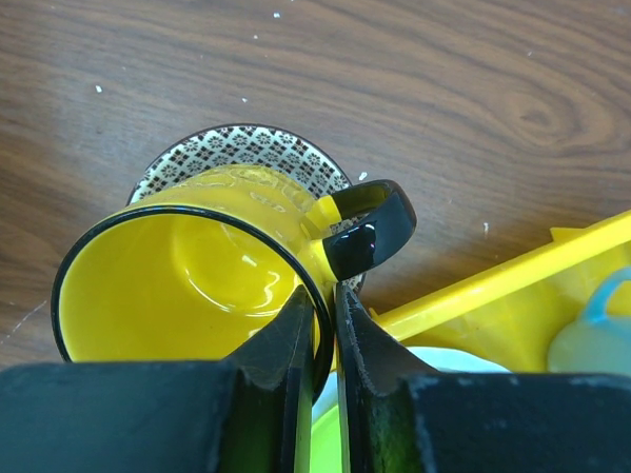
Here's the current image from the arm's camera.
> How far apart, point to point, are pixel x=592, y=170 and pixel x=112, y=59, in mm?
About 309 mm.
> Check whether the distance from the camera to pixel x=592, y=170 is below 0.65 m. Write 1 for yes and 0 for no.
1
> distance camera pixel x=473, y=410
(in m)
It's about 0.031 m away.
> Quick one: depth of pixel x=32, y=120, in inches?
Roughly 9.8 in from the viewpoint.
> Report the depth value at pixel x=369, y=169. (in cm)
Roughly 25.8 cm from the viewpoint.
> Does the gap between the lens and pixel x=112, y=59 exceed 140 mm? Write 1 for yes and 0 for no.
1
